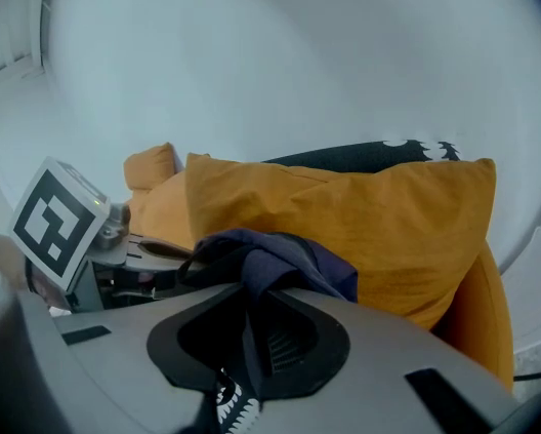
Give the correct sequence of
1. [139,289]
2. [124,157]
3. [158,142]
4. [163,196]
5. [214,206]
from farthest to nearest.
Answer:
[124,157]
[158,142]
[163,196]
[214,206]
[139,289]

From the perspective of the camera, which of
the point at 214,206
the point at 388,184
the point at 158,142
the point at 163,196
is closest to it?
the point at 388,184

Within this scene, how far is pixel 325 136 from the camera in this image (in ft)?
0.948

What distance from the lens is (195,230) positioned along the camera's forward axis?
261 mm

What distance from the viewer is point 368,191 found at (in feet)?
0.548

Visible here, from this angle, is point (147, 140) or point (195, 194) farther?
point (147, 140)

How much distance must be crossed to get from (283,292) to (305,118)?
318 mm

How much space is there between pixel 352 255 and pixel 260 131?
322mm

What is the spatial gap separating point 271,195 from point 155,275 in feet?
0.528

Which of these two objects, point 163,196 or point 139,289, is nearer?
point 139,289

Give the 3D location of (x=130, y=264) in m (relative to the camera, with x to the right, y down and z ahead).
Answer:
(-0.110, 0.040, 0.093)

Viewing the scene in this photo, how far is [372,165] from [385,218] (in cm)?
13.3

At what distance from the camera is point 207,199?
235mm

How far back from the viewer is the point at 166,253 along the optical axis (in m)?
0.159

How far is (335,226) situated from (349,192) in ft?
0.149

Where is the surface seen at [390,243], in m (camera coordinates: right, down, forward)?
(0.130, 0.030, 0.144)

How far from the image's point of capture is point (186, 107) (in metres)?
0.340

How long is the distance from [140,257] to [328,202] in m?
0.208

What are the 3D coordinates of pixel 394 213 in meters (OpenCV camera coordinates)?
(0.139, -0.001, 0.147)

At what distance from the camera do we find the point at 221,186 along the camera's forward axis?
233mm

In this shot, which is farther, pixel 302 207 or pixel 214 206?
pixel 214 206

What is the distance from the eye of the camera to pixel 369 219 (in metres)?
0.160

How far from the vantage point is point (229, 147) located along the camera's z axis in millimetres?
395
